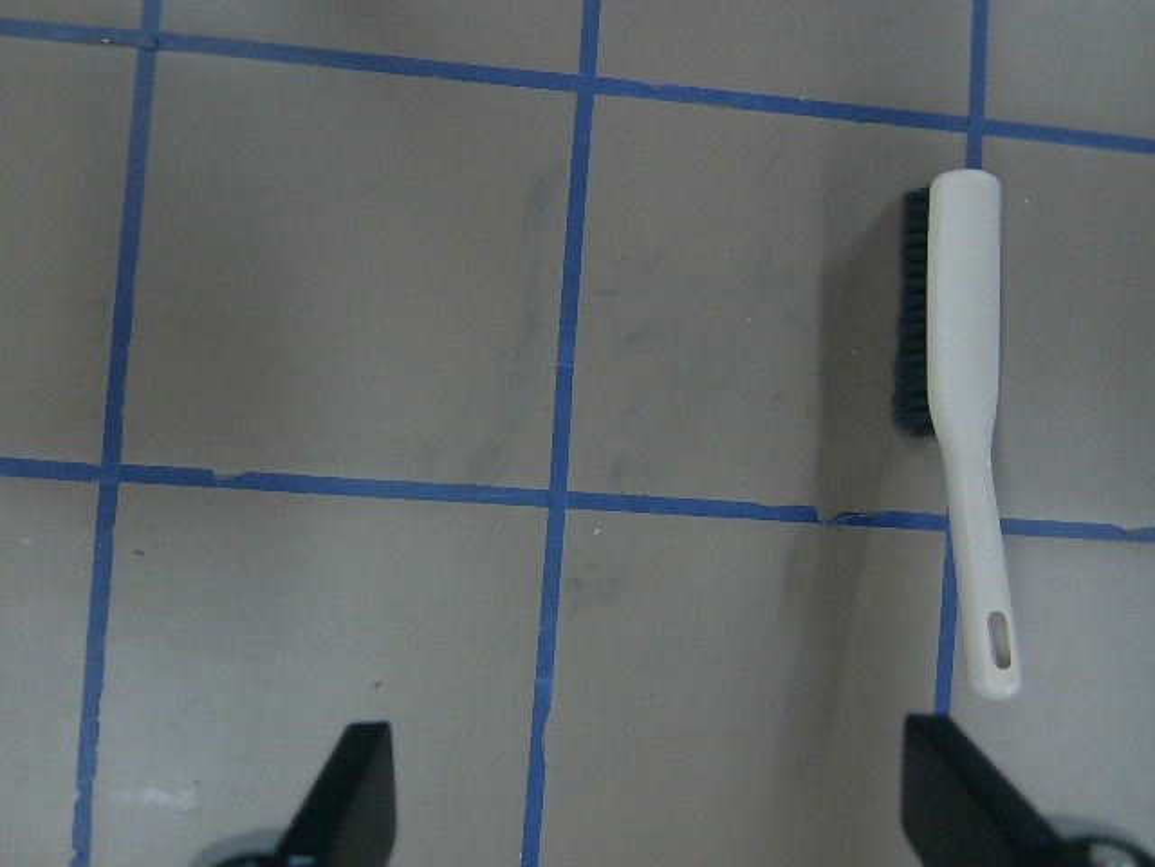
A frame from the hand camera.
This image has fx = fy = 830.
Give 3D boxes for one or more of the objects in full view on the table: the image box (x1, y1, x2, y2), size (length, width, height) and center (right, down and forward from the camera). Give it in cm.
1. white brush: [895, 170, 1021, 699], [27.1, 3.8, 7.8], [20.8, -0.5, 45.6] cm

